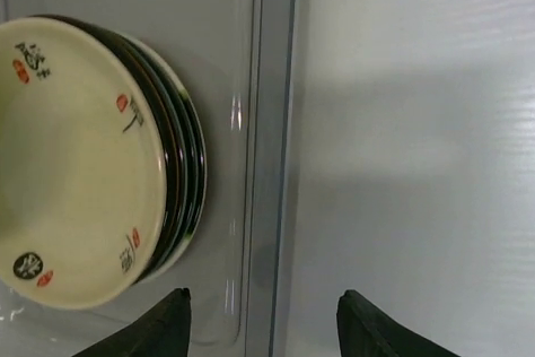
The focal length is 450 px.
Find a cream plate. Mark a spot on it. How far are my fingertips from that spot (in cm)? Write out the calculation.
Where the fingertips would meet: pixel (263, 299), depth ≈ 14.9 cm
Cream plate: pixel (54, 156), depth ≈ 22.8 cm
Forward = object depth - fingertip depth = 22.8 - 14.9 = 7.9 cm
Right of the fingertips ≈ -10.9 cm
Down from the fingertips ≈ -6.2 cm
Straight-line distance = sqrt(forward^2 + right^2 + down^2) = sqrt(7.9^2 + (-10.9)^2 + (-6.2)^2) = 14.8 cm
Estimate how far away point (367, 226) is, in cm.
22.5
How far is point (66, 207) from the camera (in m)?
0.235
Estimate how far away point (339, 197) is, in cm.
22.7
